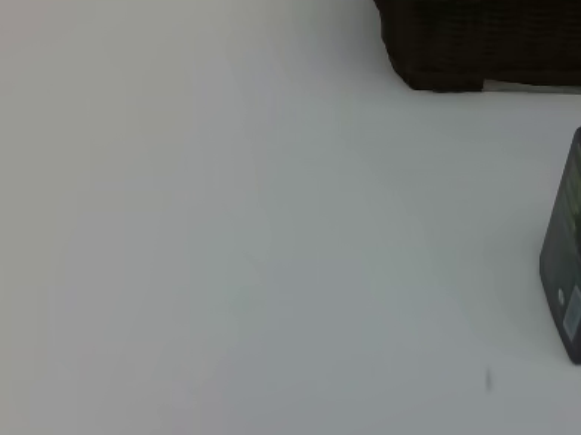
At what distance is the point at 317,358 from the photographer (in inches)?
17.04

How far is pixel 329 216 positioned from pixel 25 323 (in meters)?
0.165

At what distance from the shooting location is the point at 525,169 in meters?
0.514

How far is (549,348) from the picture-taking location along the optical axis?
0.430 meters

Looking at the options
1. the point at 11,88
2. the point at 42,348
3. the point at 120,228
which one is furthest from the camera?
the point at 11,88

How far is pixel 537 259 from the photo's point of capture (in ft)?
1.536

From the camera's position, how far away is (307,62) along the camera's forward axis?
0.586m

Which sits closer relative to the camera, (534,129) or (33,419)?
(33,419)

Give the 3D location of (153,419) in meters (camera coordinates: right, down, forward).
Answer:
(-0.062, 0.092, 0.415)

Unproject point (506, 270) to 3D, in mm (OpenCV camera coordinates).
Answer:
(113, 27, 465)

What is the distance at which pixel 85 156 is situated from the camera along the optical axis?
1.753 feet

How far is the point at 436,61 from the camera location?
53.0cm

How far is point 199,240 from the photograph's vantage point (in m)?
0.487

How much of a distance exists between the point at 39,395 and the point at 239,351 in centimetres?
9.3

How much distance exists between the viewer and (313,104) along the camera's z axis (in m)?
0.559

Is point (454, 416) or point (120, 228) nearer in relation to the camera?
point (454, 416)

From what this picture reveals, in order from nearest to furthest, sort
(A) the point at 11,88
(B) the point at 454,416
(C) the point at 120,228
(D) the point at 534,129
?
(B) the point at 454,416
(C) the point at 120,228
(D) the point at 534,129
(A) the point at 11,88

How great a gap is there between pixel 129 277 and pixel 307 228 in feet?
0.317

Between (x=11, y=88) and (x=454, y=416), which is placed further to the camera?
(x=11, y=88)

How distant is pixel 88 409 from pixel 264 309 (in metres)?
0.096

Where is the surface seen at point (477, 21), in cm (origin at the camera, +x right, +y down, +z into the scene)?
(10.3, -10.8, 49.4)

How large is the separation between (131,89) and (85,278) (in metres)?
0.150

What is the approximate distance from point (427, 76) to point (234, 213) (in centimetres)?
14.8
